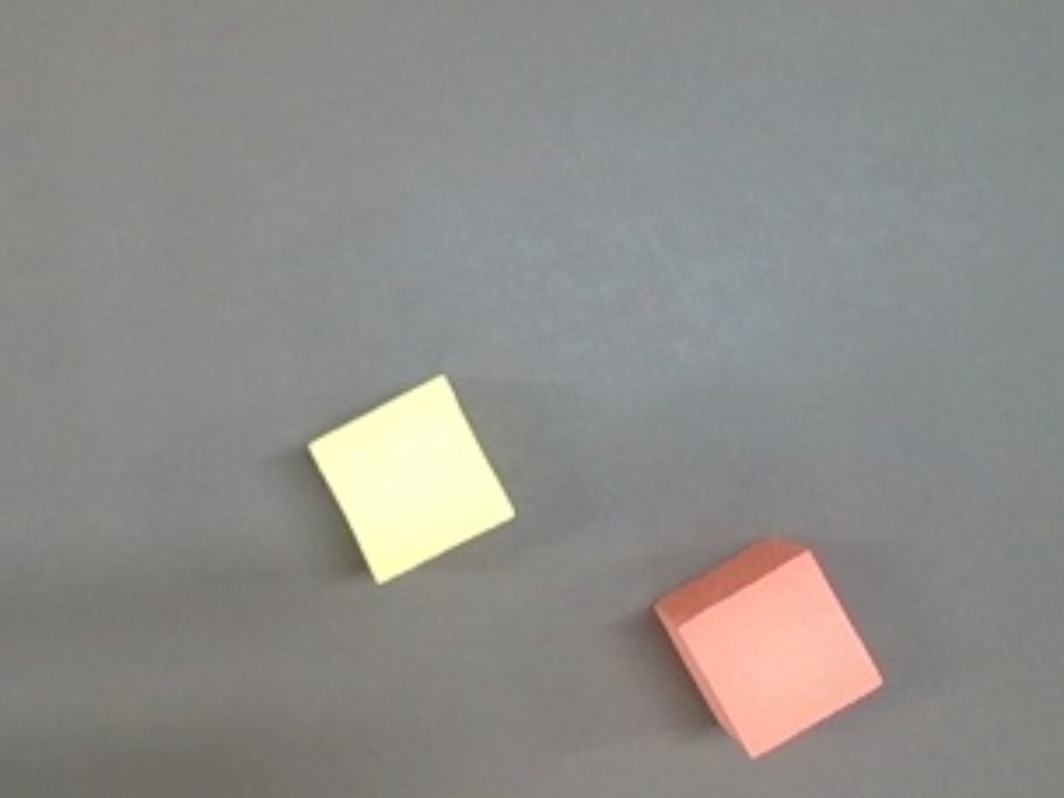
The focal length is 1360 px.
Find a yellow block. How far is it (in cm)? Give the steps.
Location: (411, 477)
Edge pixels: (377, 411), (447, 552)
Apparent size = √((447 - 377)² + (552 - 411)²) = 157 px
Real size ≈ 6.1 cm
Distance from the camera = focal length × real size / apparent size = 1360 × 6.1 / 157 = 52.8 cm
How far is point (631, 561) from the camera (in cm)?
59.0
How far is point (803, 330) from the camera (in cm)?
58.1
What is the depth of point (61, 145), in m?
0.579
